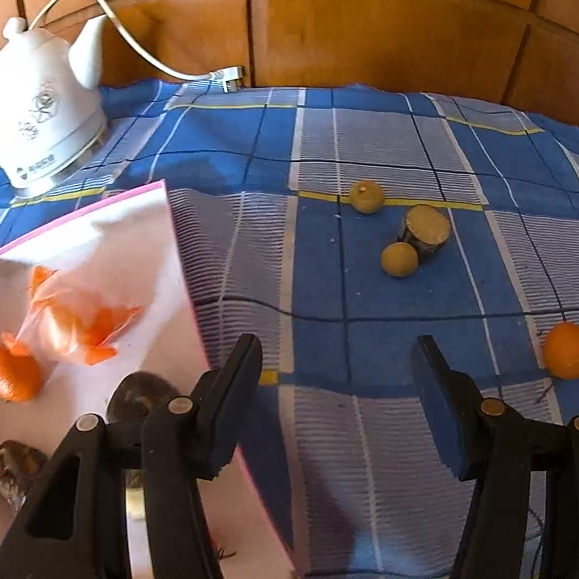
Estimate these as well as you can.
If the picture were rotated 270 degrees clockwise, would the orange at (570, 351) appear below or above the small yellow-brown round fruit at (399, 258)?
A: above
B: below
A: above
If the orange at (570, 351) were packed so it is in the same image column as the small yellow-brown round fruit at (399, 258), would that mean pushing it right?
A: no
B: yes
A: no
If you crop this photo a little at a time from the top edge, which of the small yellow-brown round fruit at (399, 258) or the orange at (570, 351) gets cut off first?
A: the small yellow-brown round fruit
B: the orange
A: the small yellow-brown round fruit
